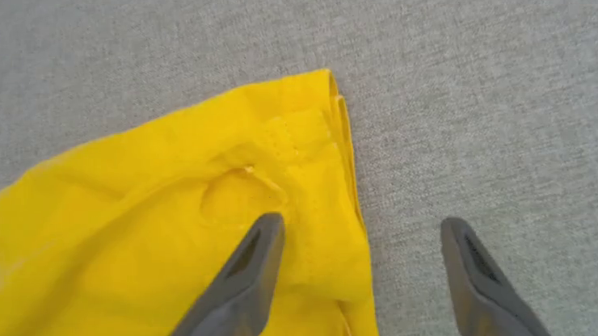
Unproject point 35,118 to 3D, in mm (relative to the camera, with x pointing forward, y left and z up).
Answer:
(184, 112, 21)

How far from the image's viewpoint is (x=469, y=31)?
12.5cm

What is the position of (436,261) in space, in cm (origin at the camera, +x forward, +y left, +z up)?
(11.5, -4.1, -2.8)

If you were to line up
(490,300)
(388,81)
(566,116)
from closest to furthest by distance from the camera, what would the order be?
1. (490,300)
2. (566,116)
3. (388,81)

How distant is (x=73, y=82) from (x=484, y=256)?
0.17 meters

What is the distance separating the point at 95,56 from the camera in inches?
7.07

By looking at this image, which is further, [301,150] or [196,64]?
[196,64]

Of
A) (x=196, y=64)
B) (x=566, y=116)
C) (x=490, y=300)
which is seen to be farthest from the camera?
(x=196, y=64)

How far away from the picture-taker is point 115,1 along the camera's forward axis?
7.25 inches

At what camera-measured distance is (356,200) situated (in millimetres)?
119

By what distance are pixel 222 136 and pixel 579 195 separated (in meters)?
0.11

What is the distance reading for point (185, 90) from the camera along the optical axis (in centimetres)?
15.8

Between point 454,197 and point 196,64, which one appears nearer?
point 454,197

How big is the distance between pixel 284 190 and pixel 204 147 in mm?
31

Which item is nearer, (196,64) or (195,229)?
(195,229)

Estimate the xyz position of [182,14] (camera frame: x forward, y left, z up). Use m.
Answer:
(0.167, 0.046, 0.060)

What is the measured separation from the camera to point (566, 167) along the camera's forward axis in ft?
0.35

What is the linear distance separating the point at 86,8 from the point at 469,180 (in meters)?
0.18

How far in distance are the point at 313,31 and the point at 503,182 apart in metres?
0.08

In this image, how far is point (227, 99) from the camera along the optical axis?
0.441ft

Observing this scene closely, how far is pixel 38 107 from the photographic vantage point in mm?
185

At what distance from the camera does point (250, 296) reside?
0.08 meters

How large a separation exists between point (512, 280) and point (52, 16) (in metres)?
0.22
